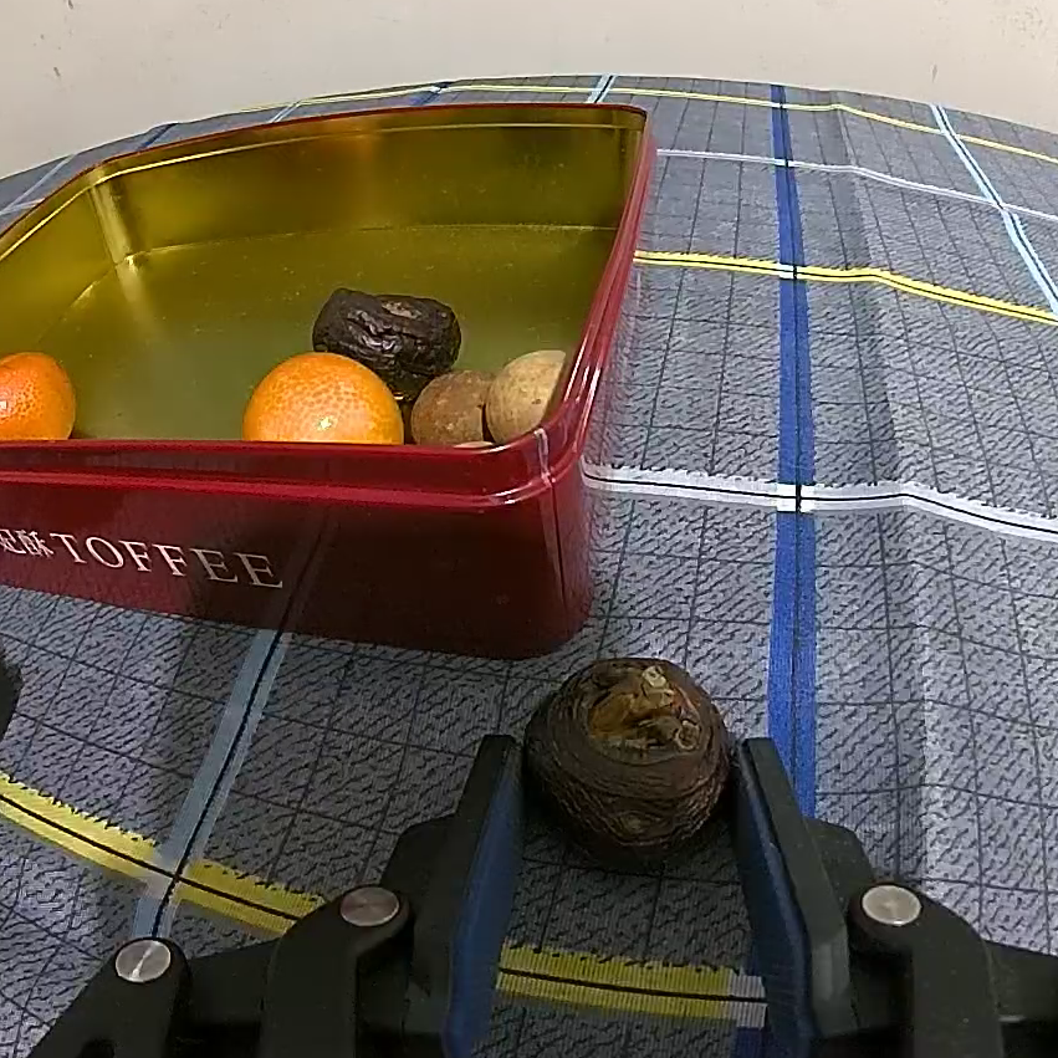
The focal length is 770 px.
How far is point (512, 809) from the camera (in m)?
0.101
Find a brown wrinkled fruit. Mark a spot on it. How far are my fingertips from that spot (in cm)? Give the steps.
Where the fingertips would meet: pixel (629, 777), depth ≈ 12.9 cm
Brown wrinkled fruit: pixel (628, 772), depth ≈ 11.0 cm
Ahead = object depth − fingertip depth = 11.0 − 12.9 = -1.9 cm
Right of the fingertips ≈ 0.0 cm
Down from the fingertips ≈ -0.6 cm
Distance = √(ahead² + right² + down²) = √((-1.9)² + 0.0² + (-0.6)²) = 2.0 cm
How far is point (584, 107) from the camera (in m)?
0.216
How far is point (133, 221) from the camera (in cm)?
25.2
